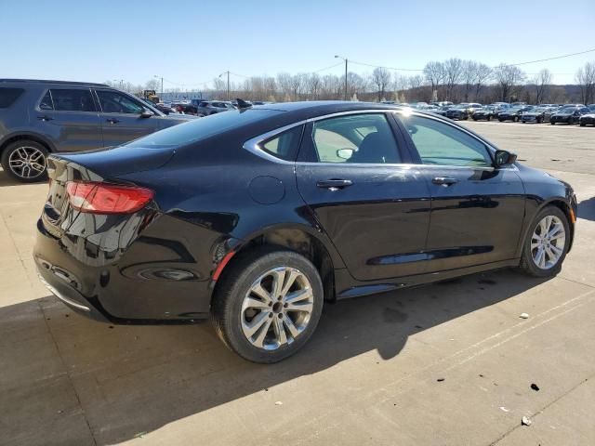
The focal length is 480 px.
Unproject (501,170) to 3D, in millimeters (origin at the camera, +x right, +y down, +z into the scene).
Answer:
(1747, -450, 4078)

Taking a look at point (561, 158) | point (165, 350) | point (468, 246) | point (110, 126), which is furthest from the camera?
point (561, 158)

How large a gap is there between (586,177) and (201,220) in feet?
35.3

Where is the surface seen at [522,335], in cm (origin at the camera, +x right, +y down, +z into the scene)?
(161, 81, 340)

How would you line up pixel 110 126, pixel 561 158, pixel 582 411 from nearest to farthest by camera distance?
1. pixel 582 411
2. pixel 110 126
3. pixel 561 158

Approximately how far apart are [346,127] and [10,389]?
8.77 ft

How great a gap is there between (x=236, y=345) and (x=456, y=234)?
194 cm

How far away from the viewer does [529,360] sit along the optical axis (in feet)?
10.1

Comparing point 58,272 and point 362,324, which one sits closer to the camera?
point 58,272

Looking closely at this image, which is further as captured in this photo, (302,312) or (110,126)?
(110,126)

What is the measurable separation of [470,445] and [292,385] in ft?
3.31

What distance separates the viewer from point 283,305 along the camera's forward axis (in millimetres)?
2967

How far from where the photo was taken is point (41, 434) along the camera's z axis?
7.68 feet

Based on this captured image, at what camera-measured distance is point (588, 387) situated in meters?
2.79

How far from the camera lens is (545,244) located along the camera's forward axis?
4449mm

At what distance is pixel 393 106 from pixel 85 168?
2.31 meters

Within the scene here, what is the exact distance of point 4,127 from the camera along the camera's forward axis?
27.2 feet

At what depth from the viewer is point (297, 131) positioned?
312 cm

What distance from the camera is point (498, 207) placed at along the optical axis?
395cm

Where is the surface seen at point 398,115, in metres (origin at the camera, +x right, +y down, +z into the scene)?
(0.77, -0.82, 3.63)

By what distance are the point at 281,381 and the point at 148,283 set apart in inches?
38.3

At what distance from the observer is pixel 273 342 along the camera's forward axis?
9.86ft

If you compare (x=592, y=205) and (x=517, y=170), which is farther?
(x=592, y=205)
